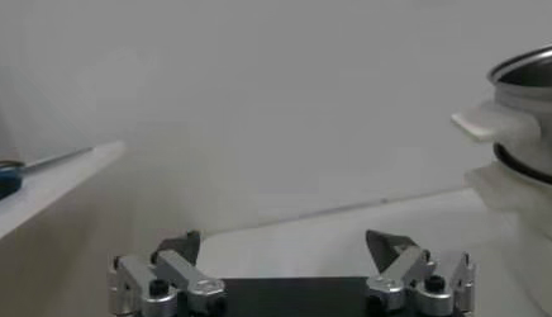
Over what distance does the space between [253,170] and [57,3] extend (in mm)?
429

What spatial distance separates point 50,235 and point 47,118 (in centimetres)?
23.0

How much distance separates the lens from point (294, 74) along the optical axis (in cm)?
66.1

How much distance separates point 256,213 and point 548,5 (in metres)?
0.55

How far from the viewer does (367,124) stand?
67.3cm

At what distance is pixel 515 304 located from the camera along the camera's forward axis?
0.41 m

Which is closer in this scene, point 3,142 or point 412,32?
point 412,32

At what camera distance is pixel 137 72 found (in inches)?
26.88

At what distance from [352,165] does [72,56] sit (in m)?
0.51

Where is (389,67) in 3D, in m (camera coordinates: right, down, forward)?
(0.175, -0.141, 0.645)

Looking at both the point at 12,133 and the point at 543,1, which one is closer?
the point at 543,1

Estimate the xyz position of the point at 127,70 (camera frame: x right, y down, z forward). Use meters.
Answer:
(-0.250, -0.148, 0.683)

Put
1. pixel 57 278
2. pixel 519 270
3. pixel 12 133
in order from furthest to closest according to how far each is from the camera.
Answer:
pixel 57 278 → pixel 12 133 → pixel 519 270

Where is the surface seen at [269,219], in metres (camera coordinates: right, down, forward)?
(-0.013, 0.107, 0.735)

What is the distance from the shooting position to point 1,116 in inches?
28.63

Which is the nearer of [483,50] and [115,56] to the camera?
[483,50]

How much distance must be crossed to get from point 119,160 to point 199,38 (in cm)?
26.0

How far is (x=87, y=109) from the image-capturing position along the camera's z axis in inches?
27.89

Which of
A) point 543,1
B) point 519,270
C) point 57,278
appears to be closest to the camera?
point 519,270

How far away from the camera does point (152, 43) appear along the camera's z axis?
2.190ft

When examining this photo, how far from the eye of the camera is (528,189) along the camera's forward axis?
335mm

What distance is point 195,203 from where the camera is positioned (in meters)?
0.74

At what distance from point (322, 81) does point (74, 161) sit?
15.11 inches
